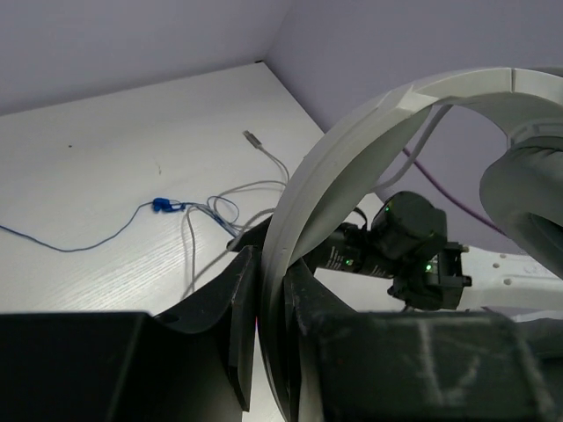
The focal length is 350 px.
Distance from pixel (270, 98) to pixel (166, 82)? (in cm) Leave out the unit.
25.9
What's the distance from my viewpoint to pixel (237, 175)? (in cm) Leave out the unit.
70.5
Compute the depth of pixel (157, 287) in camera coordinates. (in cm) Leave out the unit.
52.5
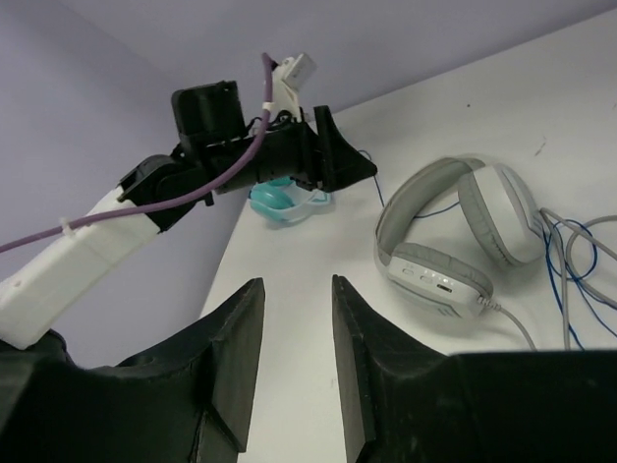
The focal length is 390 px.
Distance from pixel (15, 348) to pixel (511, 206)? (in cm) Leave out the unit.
49.0
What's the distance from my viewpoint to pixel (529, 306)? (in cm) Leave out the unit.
38.1
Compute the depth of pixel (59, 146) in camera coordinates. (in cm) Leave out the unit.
75.5
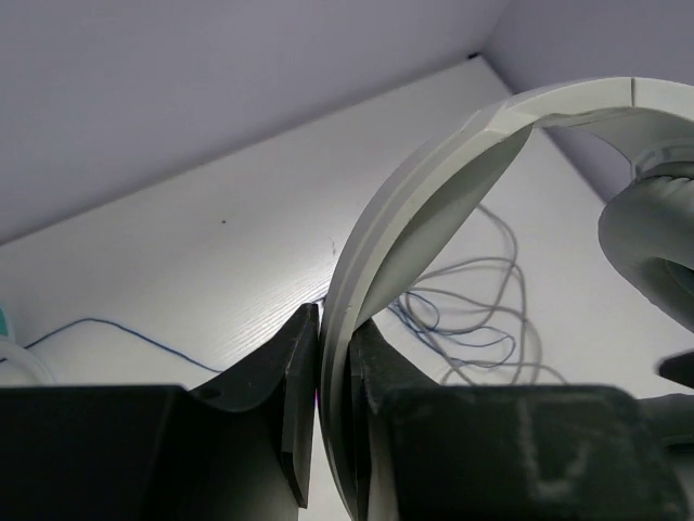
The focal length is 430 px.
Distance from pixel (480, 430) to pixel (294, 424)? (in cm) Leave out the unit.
5.7
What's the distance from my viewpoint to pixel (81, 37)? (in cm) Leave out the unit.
33.9
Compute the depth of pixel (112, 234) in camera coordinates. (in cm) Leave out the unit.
50.6
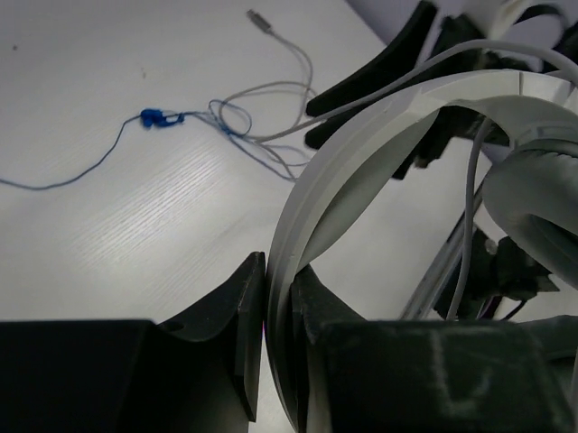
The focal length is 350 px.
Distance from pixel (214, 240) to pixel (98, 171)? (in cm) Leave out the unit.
16.1
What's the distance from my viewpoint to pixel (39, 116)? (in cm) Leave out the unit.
41.5
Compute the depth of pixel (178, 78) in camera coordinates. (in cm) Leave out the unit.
50.5
